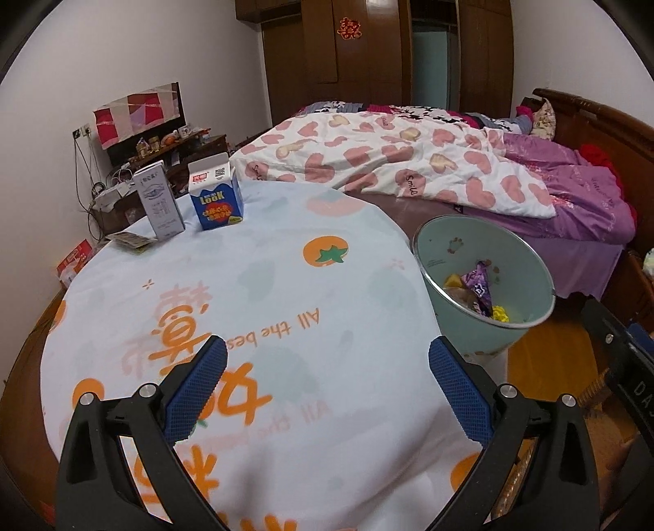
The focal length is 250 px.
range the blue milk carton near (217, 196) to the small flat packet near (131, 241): 18.7 cm
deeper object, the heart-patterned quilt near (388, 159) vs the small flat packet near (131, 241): The heart-patterned quilt
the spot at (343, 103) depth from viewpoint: 177.9 cm
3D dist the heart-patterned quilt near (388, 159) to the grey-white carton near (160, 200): 69.7 cm
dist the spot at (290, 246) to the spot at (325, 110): 160.2 cm
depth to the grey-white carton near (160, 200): 33.8 cm
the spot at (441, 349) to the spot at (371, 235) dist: 23.3 cm
